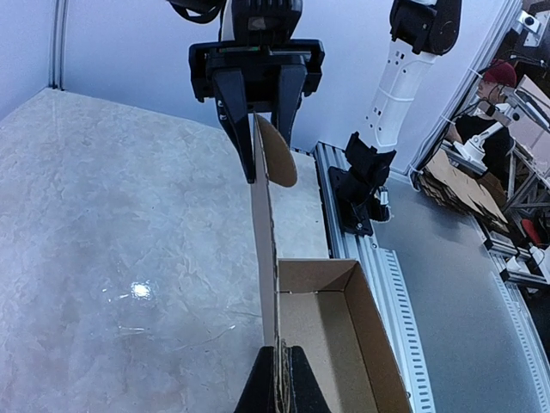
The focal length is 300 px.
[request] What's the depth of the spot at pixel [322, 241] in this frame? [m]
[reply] 0.511 m
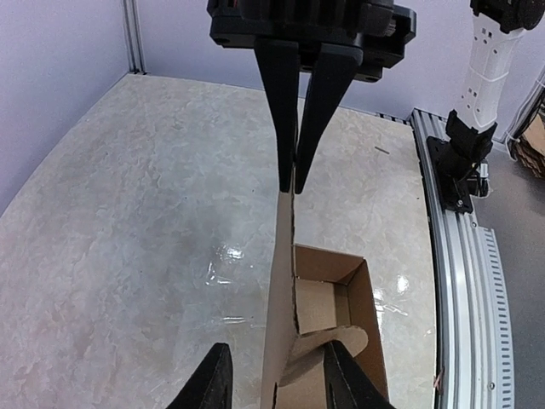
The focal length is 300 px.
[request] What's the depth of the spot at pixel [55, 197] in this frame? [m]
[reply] 0.408 m
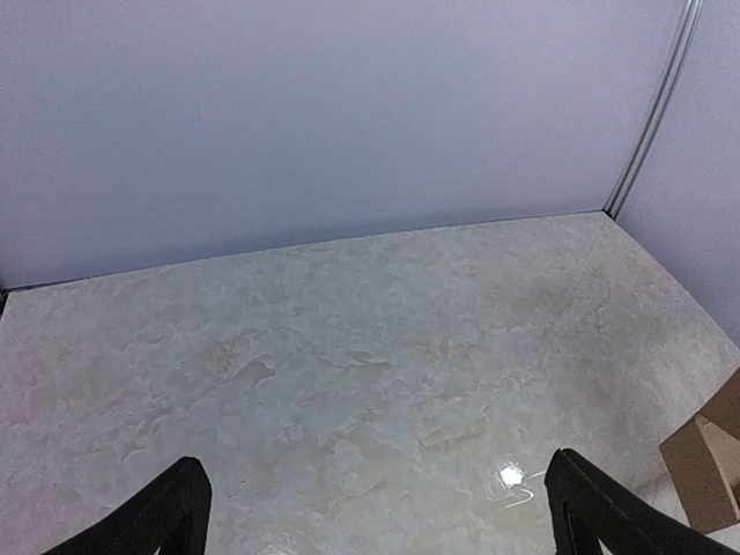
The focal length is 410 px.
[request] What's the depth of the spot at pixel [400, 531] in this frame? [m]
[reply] 0.298 m
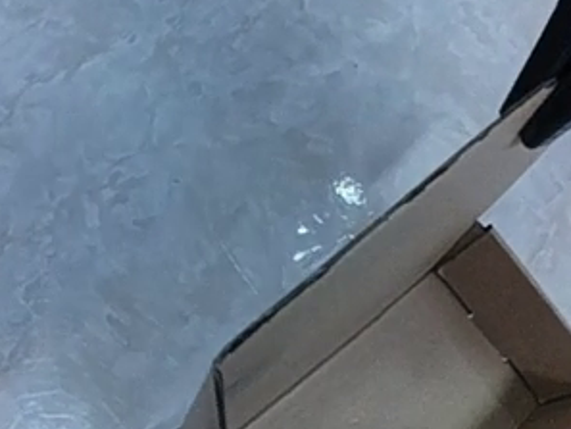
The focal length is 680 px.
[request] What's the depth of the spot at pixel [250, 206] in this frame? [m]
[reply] 0.353 m
